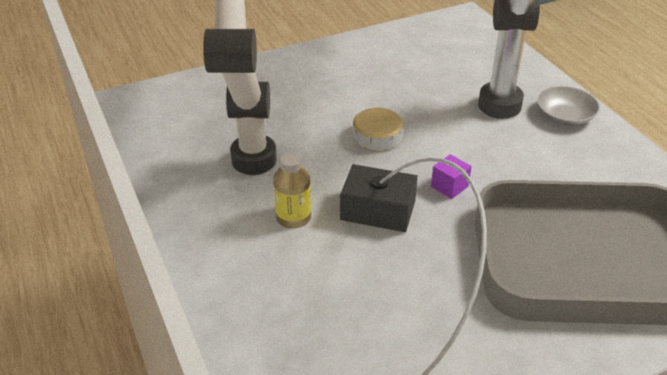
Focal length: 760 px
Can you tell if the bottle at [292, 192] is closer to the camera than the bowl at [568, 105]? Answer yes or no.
yes
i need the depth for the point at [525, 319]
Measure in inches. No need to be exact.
roughly 39in
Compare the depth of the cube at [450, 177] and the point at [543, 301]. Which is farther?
the cube at [450, 177]
